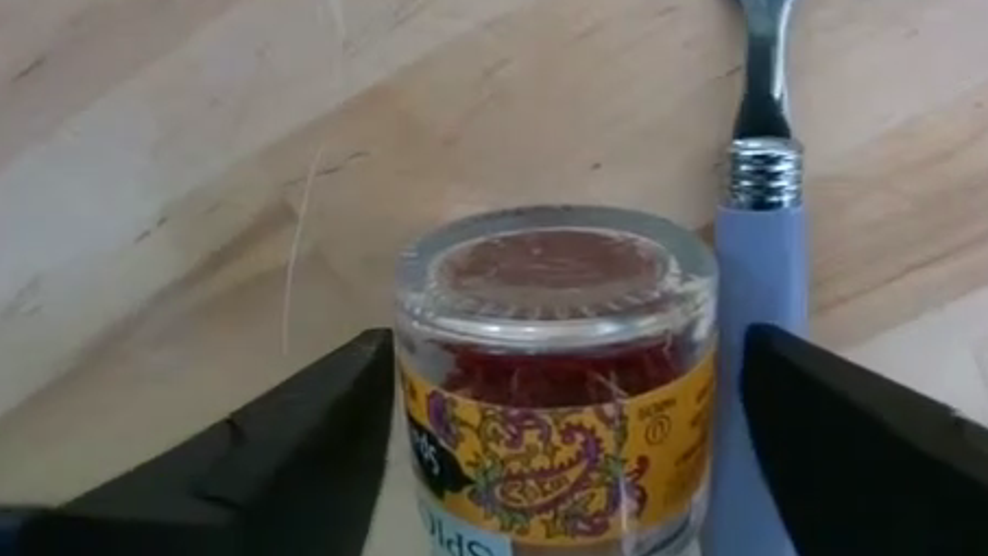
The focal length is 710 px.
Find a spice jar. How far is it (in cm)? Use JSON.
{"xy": [555, 293], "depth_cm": 8.3}
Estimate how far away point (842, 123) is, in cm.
10.8
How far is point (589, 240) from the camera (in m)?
0.097
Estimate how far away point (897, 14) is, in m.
0.102
